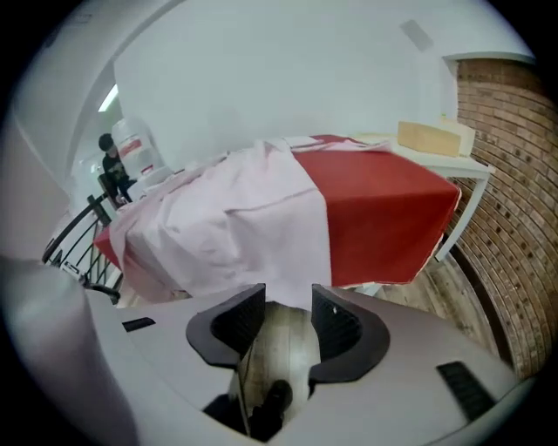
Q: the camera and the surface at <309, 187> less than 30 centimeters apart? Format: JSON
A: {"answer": true}
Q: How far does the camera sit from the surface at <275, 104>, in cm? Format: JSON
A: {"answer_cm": 62.7}
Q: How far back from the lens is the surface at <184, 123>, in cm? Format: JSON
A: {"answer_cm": 65.5}
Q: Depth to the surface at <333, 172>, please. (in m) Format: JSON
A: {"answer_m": 0.204}
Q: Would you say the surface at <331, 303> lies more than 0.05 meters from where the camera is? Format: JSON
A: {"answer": true}
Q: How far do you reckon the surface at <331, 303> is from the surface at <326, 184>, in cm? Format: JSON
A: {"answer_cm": 14.9}
